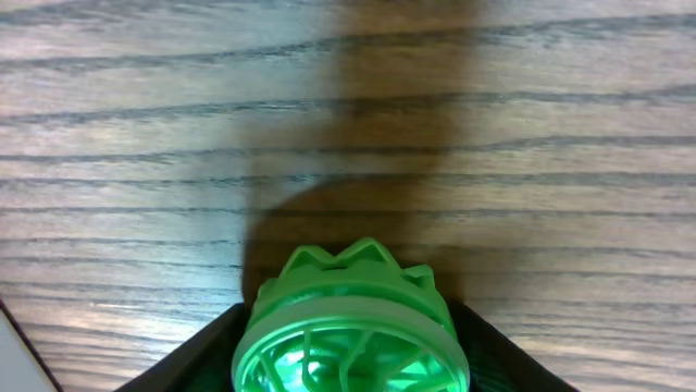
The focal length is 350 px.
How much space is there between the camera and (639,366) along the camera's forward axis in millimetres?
102

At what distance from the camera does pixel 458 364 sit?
72mm

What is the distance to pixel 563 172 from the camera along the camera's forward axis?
7.3 cm

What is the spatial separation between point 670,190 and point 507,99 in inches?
1.66

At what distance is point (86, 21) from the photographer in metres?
0.064

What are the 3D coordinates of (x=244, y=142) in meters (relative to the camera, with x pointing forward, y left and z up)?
(0.074, 0.021, 0.011)

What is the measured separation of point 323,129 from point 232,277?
0.157ft

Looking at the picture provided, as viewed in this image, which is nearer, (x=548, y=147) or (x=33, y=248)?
(x=548, y=147)

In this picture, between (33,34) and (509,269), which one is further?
(509,269)

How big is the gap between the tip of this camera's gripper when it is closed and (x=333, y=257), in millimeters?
24

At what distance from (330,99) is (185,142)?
0.032 m

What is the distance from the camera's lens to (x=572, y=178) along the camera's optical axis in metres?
0.074

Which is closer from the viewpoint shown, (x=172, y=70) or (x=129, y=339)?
(x=172, y=70)

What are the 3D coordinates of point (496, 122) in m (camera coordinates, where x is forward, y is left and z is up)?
(0.069, -0.030, 0.014)

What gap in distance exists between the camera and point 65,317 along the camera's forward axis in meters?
0.104

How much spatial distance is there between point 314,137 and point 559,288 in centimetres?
7.2

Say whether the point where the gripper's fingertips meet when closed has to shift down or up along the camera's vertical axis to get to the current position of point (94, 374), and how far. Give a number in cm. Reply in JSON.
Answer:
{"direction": "down", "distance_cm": 2.5}

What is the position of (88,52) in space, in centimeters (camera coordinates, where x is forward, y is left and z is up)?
(6.6, 4.9, 2.7)

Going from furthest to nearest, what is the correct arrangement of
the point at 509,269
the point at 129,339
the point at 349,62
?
the point at 129,339
the point at 509,269
the point at 349,62

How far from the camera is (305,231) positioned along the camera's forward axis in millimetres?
84

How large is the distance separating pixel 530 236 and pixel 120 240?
0.100 m

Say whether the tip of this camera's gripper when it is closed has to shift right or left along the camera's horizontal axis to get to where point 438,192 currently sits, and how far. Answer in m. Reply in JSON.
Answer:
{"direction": "right", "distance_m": 0.021}

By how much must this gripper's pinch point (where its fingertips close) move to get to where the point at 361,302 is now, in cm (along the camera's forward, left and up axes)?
(-2.4, -0.4, 1.3)

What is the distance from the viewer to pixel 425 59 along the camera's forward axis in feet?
0.210

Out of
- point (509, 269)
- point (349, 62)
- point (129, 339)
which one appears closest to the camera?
point (349, 62)

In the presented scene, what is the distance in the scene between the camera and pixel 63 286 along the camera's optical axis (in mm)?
97

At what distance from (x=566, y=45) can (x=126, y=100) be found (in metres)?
0.084
